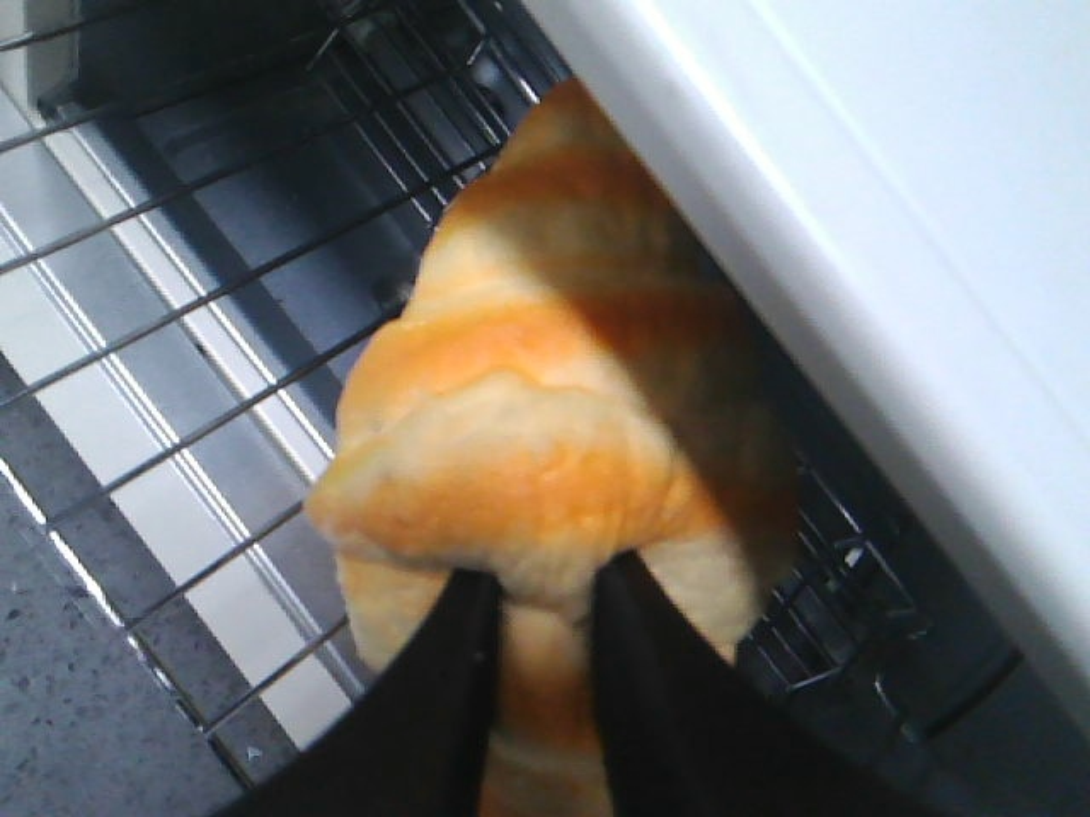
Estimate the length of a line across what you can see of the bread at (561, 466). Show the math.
Actual span ~ 7.0 cm
Opposite edges: (353, 627), (745, 325)
Span in pixels = sqrt((745 - 353)**2 + (627 - 325)**2) = 495 px
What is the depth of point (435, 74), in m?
0.27
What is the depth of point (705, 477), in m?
0.11
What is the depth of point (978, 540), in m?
0.09
